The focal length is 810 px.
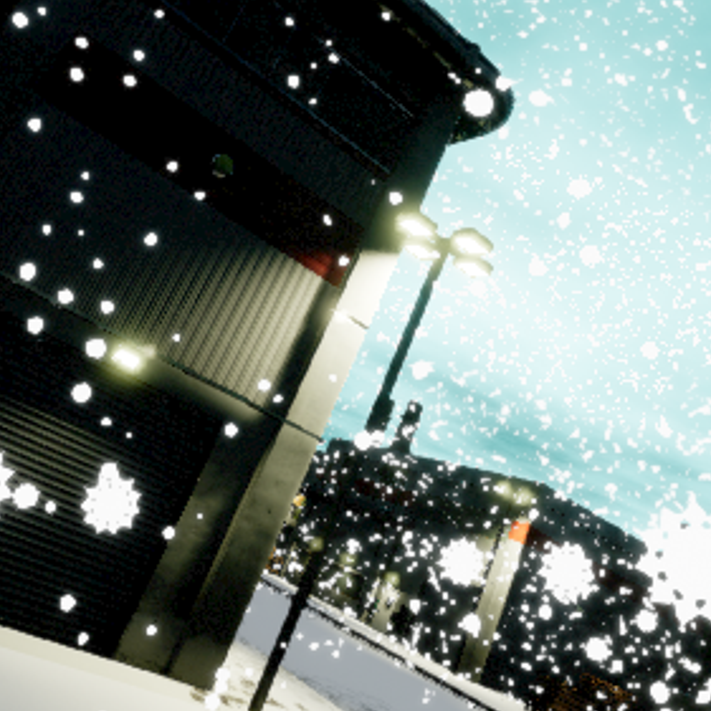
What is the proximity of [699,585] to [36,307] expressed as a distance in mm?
14351

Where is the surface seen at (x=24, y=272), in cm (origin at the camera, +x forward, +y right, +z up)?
(928, -374, 102)

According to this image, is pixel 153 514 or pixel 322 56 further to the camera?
pixel 322 56

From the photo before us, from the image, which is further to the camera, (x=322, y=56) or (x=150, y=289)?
(x=322, y=56)

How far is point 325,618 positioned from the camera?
153ft

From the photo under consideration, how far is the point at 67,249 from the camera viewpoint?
14266 mm

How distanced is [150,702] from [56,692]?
6.44ft

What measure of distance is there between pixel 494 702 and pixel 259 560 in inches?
1056

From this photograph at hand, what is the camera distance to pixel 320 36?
16.8 m

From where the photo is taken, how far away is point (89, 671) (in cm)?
1362

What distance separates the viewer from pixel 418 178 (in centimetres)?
1810

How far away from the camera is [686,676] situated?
55167mm

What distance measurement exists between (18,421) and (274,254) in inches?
219

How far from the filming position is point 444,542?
51.8 m

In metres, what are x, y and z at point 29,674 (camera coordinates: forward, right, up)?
(12.09, -4.46, -4.24)

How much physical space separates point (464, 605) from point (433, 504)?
7.26 m

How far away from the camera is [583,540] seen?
49538mm

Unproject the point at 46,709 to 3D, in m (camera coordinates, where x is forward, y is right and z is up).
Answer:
(10.98, -3.81, -4.26)

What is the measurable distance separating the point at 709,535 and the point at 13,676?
12381 millimetres

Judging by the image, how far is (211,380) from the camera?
51.1 feet
